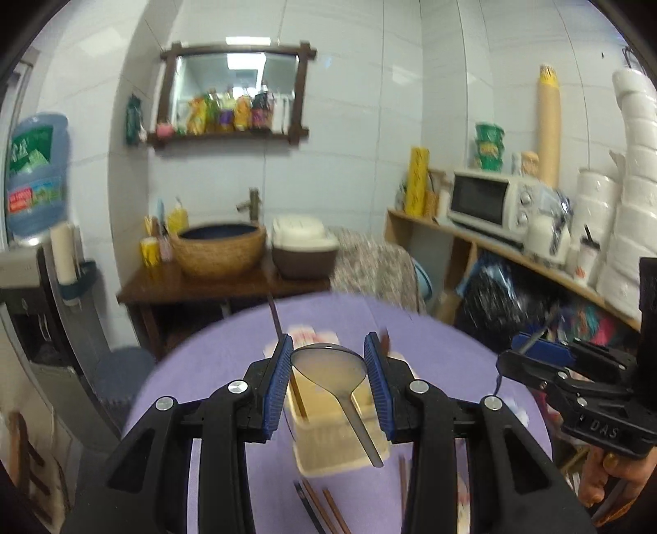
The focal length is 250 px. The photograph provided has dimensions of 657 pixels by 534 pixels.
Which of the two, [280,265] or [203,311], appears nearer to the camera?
[280,265]

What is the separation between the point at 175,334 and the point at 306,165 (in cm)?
98.9

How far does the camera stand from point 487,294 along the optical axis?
0.742 meters

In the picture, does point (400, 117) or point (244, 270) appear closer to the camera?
point (244, 270)

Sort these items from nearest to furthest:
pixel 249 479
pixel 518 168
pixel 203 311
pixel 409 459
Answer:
pixel 249 479, pixel 409 459, pixel 518 168, pixel 203 311

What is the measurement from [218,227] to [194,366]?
2.440 ft

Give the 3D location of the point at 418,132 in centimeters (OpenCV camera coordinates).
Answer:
(53.0, -85.3, 126.4)

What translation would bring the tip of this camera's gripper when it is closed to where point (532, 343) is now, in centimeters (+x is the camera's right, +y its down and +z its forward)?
(15.2, 1.6, 0.7)

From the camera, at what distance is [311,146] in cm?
112.8

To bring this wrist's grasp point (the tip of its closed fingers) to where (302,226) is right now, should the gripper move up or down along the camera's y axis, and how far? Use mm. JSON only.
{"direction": "up", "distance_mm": 201}

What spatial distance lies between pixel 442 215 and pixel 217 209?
1083mm

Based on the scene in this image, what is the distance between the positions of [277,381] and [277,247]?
2.448 feet

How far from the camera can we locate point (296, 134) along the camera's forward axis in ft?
3.381

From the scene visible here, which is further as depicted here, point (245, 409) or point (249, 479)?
point (249, 479)

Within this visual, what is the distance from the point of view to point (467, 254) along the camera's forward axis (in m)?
1.108

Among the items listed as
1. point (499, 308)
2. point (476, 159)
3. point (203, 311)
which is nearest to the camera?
point (499, 308)

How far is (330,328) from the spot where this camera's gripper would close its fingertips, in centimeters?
47.3

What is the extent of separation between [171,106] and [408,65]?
1.333 meters

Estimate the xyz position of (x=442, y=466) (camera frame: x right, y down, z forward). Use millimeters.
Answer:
(29, 48, 45)

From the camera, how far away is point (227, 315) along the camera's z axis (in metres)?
1.046

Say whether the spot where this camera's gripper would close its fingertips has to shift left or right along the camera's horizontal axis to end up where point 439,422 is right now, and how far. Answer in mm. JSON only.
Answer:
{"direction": "right", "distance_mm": 33}

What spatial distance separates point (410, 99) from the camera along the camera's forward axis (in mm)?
1164

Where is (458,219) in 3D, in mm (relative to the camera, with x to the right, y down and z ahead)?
(581, -257, 1014)

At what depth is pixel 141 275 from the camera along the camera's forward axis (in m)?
0.800

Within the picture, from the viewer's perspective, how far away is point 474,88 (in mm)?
867

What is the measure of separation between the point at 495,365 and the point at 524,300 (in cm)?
35.9

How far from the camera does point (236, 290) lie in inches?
30.88
